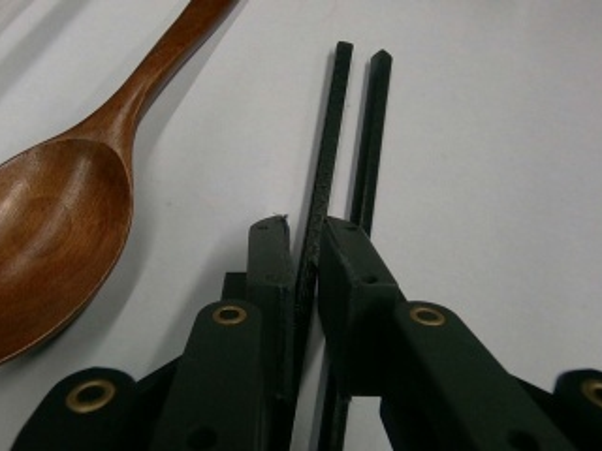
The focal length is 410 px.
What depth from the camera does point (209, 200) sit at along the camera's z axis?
0.122 meters

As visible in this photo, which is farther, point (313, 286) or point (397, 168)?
point (397, 168)

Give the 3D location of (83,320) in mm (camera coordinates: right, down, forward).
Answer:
(-55, 24, 99)

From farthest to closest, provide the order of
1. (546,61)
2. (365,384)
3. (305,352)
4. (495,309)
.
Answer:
(546,61), (495,309), (305,352), (365,384)

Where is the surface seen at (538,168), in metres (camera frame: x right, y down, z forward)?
(0.085, -0.021, 0.153)

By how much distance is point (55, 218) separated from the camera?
0.317ft

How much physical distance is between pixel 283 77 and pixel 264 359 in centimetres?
11.3

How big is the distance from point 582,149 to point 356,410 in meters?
0.132

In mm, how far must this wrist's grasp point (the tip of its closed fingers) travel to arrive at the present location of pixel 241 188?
29

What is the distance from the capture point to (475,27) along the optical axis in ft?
0.607

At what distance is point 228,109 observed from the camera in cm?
13.9

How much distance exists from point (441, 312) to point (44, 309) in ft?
0.272

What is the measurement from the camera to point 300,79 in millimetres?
151

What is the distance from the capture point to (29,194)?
0.096m

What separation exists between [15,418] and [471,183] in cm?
14.7

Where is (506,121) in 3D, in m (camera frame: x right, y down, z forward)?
(0.078, -0.040, 0.161)

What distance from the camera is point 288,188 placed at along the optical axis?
0.423ft

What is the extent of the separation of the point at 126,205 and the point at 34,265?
0.085 ft

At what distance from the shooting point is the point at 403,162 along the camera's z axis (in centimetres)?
14.3

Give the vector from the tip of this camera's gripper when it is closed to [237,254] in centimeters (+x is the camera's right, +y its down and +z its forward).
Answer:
(-1.8, 0.1, 0.2)

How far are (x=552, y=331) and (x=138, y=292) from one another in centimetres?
11.9

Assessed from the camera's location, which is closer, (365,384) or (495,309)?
(365,384)

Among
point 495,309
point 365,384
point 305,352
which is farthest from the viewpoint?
point 495,309

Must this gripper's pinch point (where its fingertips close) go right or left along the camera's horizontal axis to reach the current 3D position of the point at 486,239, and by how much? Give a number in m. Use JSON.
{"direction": "right", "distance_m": 0.059}

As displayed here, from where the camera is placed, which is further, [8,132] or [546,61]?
[546,61]

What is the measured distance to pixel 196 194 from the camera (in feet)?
0.399

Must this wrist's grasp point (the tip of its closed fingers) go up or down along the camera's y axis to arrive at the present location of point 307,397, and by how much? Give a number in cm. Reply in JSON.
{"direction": "down", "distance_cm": 3.5}
